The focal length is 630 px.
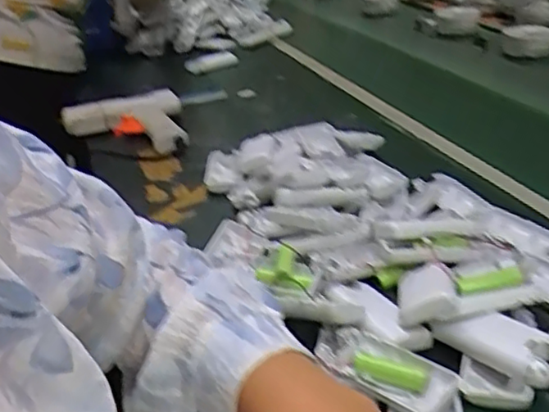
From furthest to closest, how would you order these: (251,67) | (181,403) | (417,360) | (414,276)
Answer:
(251,67) → (414,276) → (417,360) → (181,403)

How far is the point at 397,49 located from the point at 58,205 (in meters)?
0.973

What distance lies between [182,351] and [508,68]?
856 millimetres

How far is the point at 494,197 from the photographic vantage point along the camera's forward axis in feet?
2.083

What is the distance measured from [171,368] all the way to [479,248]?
0.307 m

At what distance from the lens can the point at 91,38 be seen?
1.179 m

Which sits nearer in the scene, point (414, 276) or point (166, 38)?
point (414, 276)

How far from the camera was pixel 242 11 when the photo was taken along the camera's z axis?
4.261ft

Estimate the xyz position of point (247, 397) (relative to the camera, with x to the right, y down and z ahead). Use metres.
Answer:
(-0.013, 0.092, 0.300)

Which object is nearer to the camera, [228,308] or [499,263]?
[228,308]

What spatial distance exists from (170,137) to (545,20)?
2.231 ft

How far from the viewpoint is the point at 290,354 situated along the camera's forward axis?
0.319m

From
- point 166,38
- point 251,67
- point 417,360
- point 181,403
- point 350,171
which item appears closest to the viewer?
point 181,403

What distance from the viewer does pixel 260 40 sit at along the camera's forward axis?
124.7cm

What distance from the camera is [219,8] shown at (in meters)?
1.325

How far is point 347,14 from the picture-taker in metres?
1.371

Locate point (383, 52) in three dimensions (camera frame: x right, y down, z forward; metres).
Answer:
(0.213, -0.299, 1.220)

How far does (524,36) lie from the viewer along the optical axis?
1.070 metres

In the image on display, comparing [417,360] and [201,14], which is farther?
[201,14]

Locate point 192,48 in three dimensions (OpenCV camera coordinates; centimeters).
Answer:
(-15.7, -30.4, 121.3)

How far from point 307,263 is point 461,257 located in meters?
0.135

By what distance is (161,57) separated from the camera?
1.180 metres

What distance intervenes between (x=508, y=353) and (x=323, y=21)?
3.759 ft
